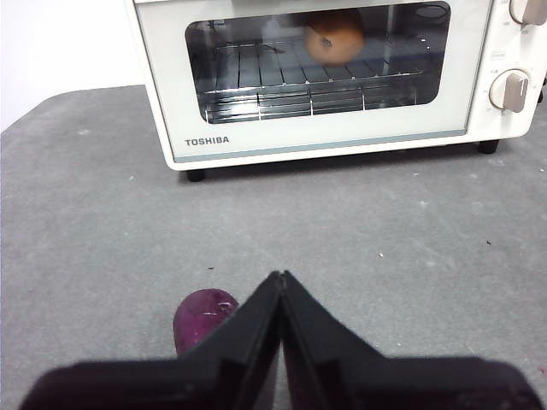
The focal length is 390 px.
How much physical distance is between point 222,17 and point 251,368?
0.985ft

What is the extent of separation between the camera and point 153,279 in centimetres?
29.9

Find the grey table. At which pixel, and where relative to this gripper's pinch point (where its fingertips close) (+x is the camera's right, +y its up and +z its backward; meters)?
(385, 222), offset (0.090, 0.015, -0.212)

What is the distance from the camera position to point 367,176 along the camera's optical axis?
40.2cm

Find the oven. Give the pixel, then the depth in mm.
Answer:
(325, 137), 382 mm

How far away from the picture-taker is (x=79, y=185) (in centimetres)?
42.9

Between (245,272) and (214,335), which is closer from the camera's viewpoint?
(214,335)

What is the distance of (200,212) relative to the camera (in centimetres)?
37.0

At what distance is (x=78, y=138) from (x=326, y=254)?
0.413 meters

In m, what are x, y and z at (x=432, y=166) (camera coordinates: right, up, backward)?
(0.161, 0.041, -0.409)

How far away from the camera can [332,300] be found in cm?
26.8

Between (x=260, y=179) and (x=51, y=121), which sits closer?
(x=260, y=179)

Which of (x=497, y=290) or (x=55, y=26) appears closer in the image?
(x=497, y=290)

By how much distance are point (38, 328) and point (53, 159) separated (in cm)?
29.1

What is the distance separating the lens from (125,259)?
321mm

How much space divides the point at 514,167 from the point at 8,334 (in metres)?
0.460

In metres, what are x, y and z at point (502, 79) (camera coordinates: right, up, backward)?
(0.203, 0.115, -0.356)

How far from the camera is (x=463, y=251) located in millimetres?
299

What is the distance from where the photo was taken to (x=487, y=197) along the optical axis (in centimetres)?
35.5
